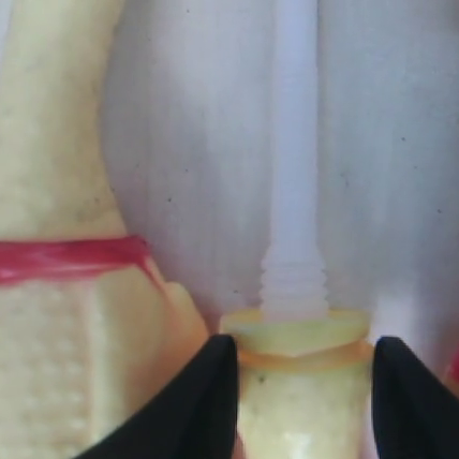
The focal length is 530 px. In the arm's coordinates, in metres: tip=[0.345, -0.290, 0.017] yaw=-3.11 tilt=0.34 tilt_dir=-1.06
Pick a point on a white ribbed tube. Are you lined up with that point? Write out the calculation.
White ribbed tube: at (294, 279)
Going straight down, the gripper lands at: (310, 374)
Error right in the image ≈ -0.008 m
Error up in the image ≈ 0.017 m
Image right, in the arm's axes = (cos(yaw), sin(yaw)) = (cos(-3.11), sin(-3.11)) = (-1.000, -0.032)
Image up, in the arm's axes = (-sin(yaw), cos(yaw)) = (0.032, -1.000)
Move = error right × image right + error up × image up = -0.008 × (-1.000, -0.032) + 0.017 × (0.032, -1.000) = (0.009, -0.017) m
Target = tip + move = (0.345, -0.290) + (0.009, -0.017) = (0.354, -0.307) m
Length of the move = √(0.009² + (-0.017)²) = 0.019 m
Lined up (within 0.02 m)? 0.019 < 0.02, so yes
